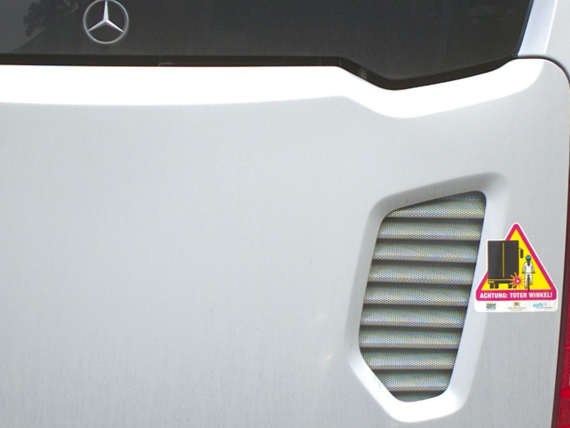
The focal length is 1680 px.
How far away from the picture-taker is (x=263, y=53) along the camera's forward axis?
3799 mm

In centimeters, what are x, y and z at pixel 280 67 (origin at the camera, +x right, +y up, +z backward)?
(-1, 33, -384)

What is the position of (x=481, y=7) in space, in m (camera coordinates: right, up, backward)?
(0.45, 0.47, -3.81)

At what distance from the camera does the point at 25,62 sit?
3834mm

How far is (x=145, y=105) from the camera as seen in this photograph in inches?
151

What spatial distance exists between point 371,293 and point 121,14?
0.85 meters

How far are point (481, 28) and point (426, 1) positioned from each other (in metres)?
0.14

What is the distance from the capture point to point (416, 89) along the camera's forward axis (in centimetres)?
390

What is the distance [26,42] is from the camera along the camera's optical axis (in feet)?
12.5

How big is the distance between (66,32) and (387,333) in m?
1.00

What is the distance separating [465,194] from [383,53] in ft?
1.20

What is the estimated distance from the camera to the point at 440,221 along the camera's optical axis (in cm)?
385

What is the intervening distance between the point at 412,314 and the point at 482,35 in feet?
2.16

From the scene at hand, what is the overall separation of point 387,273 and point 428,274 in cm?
9

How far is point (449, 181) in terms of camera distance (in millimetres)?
3820

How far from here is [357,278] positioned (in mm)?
3798

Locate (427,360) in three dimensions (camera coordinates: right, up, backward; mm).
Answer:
(326, -334, -3853)

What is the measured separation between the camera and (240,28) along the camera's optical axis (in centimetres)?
386
